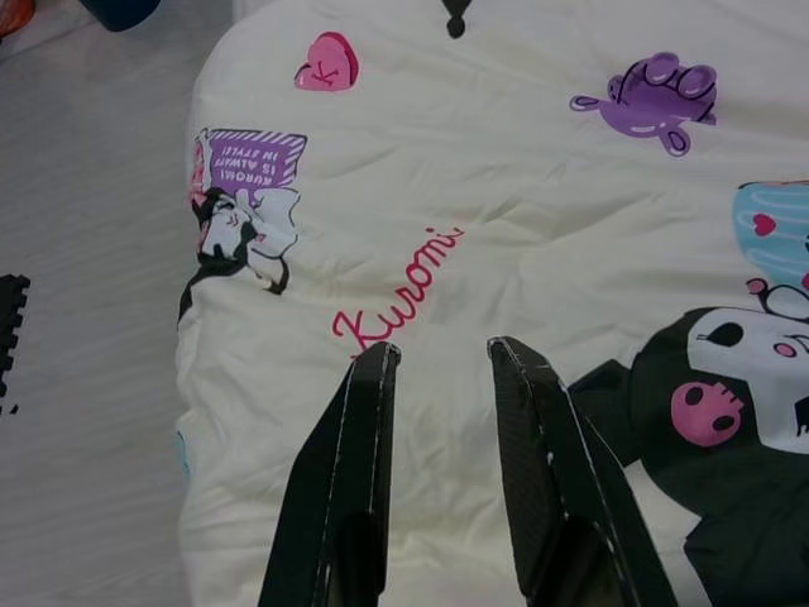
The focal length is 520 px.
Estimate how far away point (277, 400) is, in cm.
37.7
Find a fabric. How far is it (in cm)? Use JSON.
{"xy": [470, 209], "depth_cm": 39.9}
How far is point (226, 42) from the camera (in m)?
0.58
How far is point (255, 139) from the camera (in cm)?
48.8
